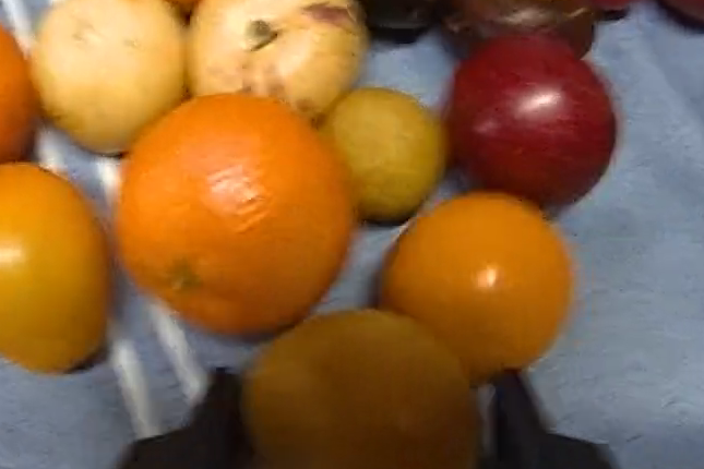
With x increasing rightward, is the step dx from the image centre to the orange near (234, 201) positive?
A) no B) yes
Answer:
A
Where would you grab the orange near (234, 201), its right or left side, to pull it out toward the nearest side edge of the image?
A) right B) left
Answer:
B
